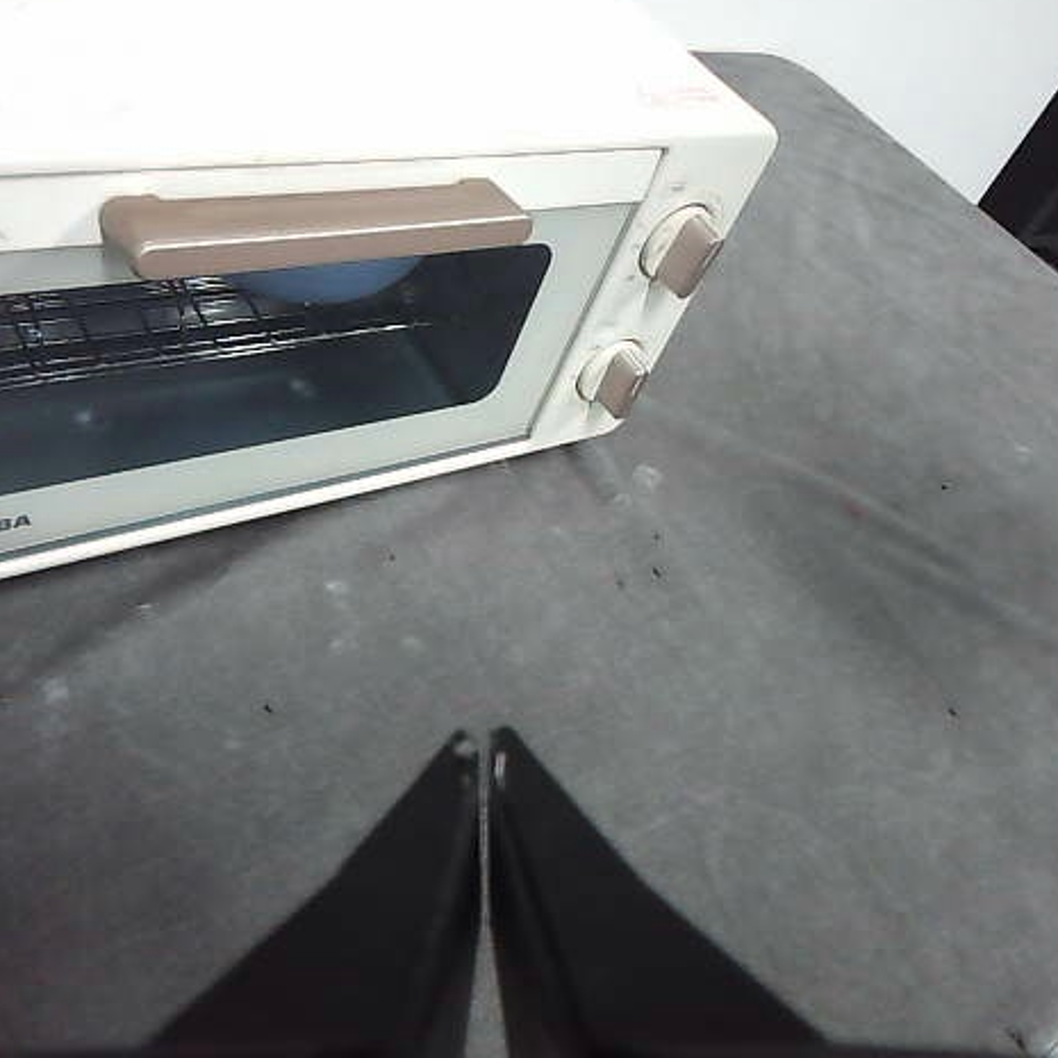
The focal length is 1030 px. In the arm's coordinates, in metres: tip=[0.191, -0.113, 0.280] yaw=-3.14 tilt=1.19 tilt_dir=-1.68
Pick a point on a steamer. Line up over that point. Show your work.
Steamer: pixel (196, 55)
Where the gripper would land: below the image
Gap right in the image ~ -0.084 m
Gap up in the image ~ 0.261 m
Image right, in the arm's axes = (cos(yaw), sin(yaw)) = (cos(-3.14), sin(-3.14)) = (-1.000, -0.002)
Image up, in the arm's axes = (-sin(yaw), cos(yaw)) = (0.002, -1.000)
Move = gap right * image right + gap up * image up = -0.084 * (-1.000, -0.002) + 0.261 * (0.002, -1.000) = (0.085, -0.261) m
New position = tip + move = (0.191, -0.113) + (0.085, -0.261) = (0.276, -0.374) m
Length of the move = sqrt(0.085**2 + (-0.261)**2) = 0.274 m
Already lined up (within 0.02 m)? 0.274 >= 0.02, so no
